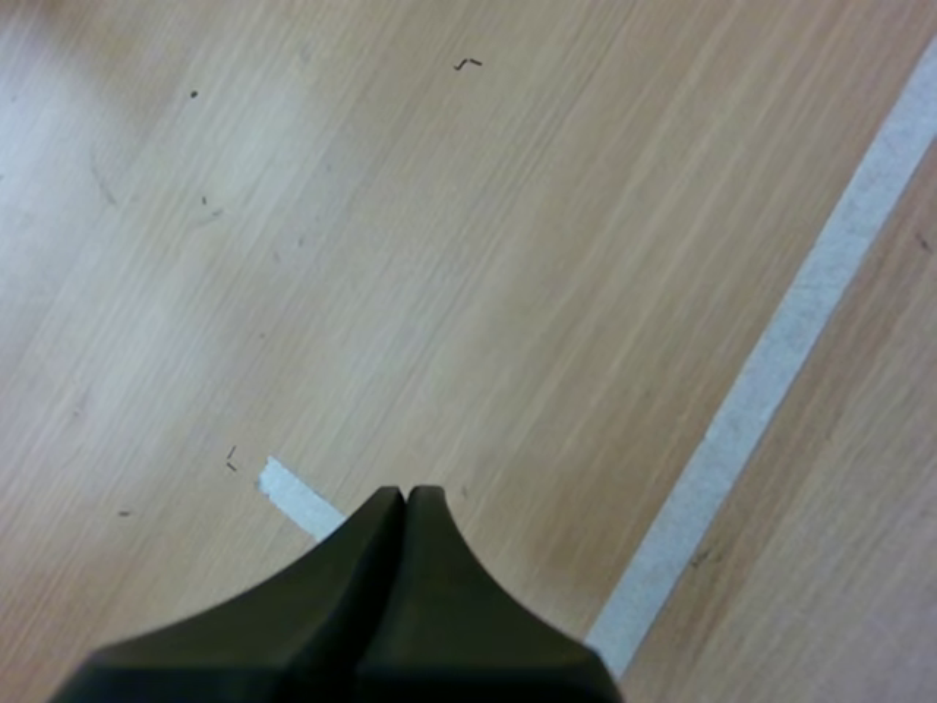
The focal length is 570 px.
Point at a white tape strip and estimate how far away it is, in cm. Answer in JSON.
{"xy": [896, 153], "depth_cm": 14.5}
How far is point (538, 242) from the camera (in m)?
0.172
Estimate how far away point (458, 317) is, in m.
0.176
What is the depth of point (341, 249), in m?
0.194
